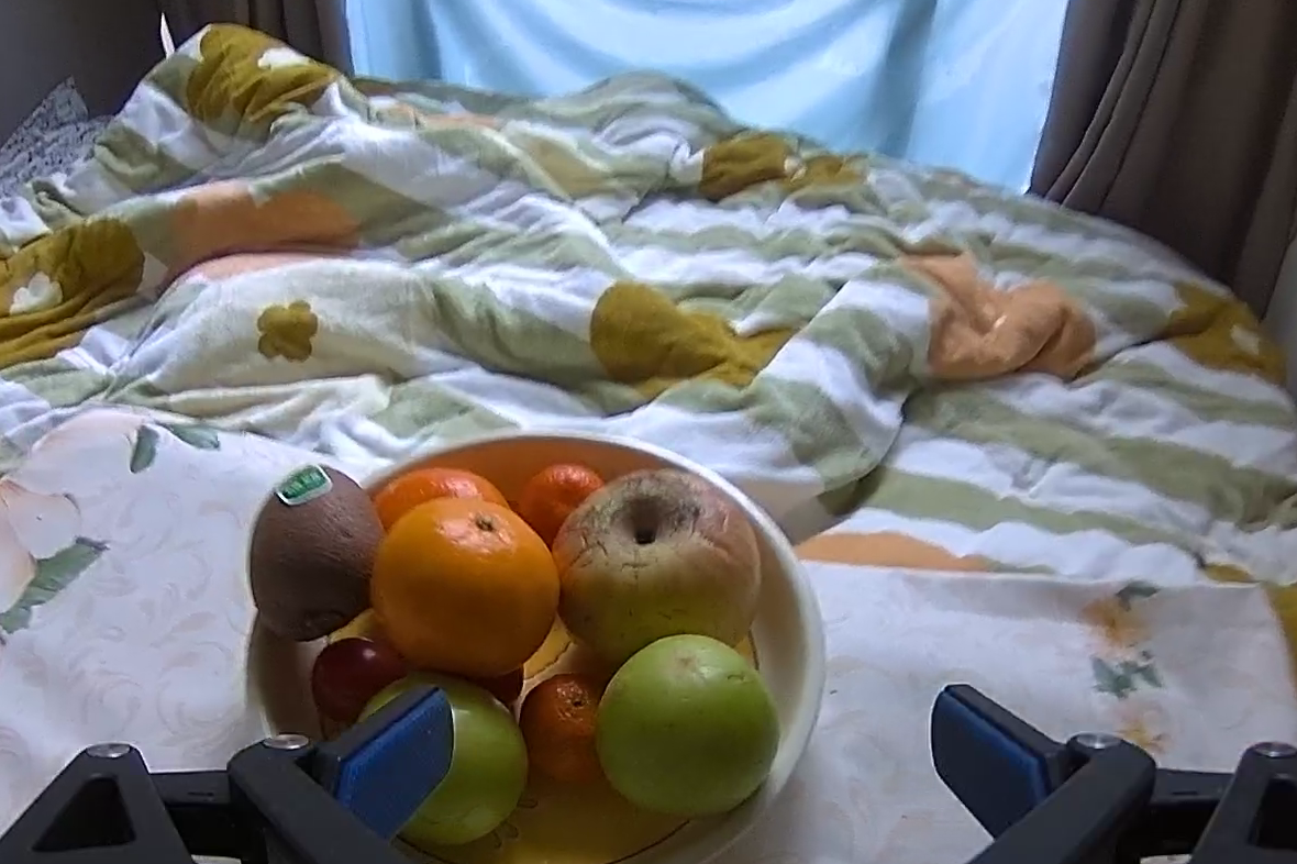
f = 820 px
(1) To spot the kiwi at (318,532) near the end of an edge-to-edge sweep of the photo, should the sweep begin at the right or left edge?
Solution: Right.
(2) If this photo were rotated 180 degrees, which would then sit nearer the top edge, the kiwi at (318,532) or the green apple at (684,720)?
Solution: The green apple.
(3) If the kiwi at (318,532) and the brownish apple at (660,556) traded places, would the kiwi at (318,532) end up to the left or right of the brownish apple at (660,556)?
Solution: Right.
